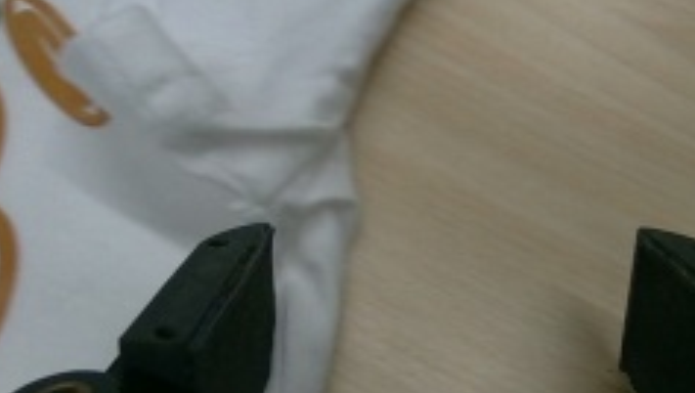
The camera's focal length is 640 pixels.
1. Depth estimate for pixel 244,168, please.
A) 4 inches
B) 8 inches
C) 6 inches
C
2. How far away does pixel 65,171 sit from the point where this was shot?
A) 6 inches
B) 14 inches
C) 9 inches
A
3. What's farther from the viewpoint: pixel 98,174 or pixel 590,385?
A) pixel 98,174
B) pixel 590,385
A
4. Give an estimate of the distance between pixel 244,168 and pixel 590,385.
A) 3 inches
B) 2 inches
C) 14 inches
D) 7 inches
A
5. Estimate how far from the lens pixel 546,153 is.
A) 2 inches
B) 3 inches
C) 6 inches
C
